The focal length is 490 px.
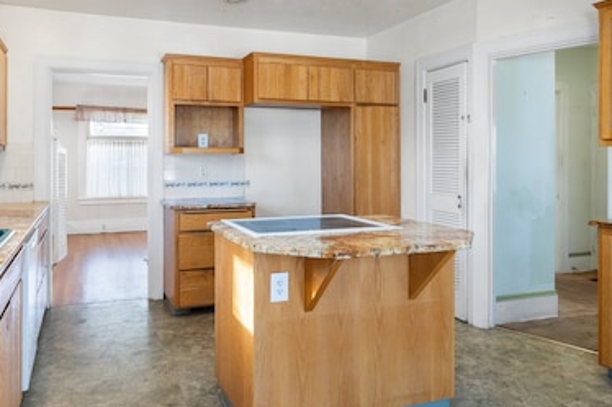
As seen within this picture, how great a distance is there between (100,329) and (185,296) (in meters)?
0.70

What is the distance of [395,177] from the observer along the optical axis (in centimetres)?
464

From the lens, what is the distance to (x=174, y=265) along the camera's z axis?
13.3ft

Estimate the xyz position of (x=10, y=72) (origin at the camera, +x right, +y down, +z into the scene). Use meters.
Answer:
(-2.50, -1.11, 3.87)

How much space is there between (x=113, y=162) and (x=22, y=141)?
454 centimetres

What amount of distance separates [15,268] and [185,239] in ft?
6.56

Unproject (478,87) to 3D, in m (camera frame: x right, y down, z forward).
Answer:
(1.30, -0.89, 3.75)

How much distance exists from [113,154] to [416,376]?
288 inches

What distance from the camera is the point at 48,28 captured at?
394cm

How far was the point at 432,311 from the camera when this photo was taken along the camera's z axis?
2.44 metres

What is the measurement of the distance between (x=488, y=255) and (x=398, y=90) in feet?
5.68

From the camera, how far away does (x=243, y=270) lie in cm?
219

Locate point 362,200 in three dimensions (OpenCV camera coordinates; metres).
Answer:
(0.50, -0.04, 4.51)

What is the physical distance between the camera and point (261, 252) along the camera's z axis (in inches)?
74.2

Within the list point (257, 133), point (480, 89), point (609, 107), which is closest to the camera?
point (609, 107)

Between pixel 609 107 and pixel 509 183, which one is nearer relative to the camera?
pixel 609 107

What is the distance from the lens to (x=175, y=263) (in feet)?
13.2

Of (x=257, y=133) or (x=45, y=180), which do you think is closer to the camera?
(x=45, y=180)

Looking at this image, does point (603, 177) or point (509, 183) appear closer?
point (509, 183)

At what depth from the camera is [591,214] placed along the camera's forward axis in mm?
5820

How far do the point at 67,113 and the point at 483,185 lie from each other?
22.8 feet

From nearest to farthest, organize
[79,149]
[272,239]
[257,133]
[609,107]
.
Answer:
[272,239], [609,107], [257,133], [79,149]

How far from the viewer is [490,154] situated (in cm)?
376
